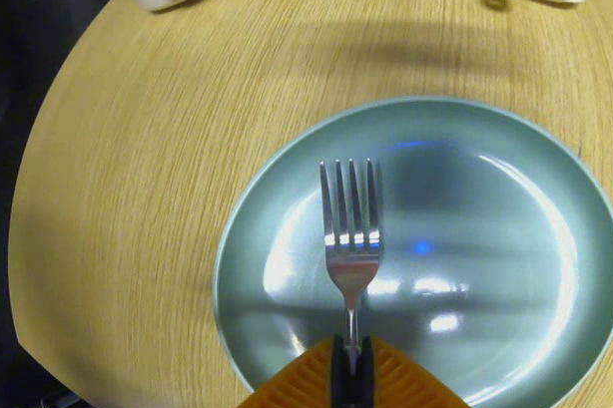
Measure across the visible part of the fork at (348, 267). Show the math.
True size ~ 2.4 cm
Opposite edges: (327, 269), (377, 265)
Size in the image = sqrt((377 - 327)**2 + (269 - 265)**2) = 50 px
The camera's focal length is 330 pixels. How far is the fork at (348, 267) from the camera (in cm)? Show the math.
Distance = focal length * true size / size in the image = 330 * 2.4 / 50 = 15.8 cm
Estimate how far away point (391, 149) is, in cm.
16.9
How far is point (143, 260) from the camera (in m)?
0.200
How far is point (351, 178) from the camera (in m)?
0.165
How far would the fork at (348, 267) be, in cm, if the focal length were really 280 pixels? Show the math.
Distance = focal length * true size / size in the image = 280 * 2.4 / 50 = 13.4 cm
